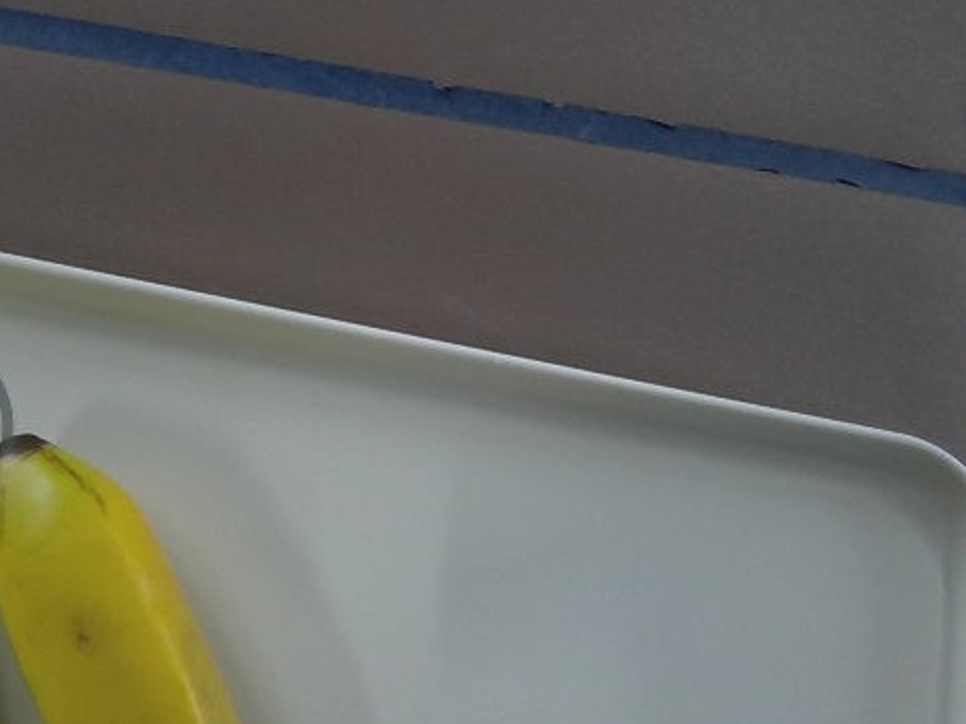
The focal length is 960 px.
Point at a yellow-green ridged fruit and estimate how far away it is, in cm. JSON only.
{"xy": [112, 654], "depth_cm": 18.4}
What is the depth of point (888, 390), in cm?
26.1
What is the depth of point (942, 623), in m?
0.247
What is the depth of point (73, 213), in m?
0.235
